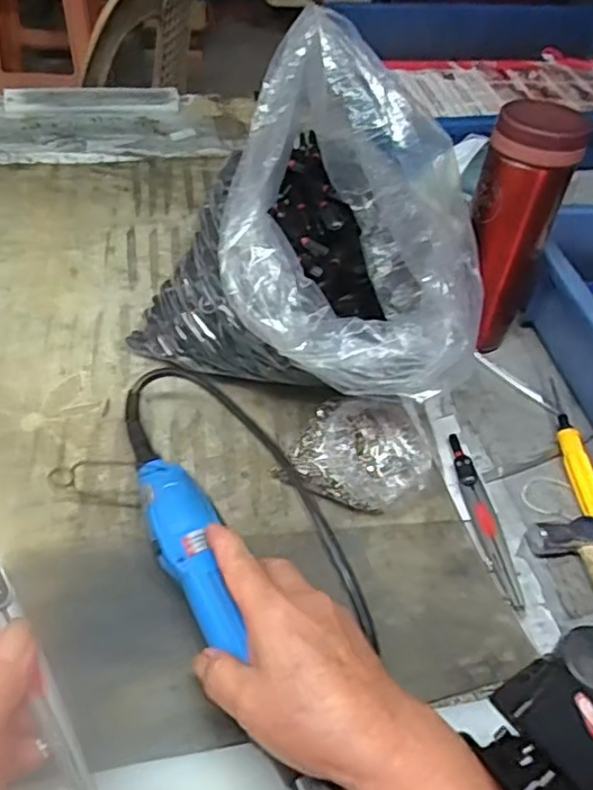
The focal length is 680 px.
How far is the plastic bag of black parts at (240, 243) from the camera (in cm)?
43.4
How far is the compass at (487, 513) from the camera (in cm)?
45.1
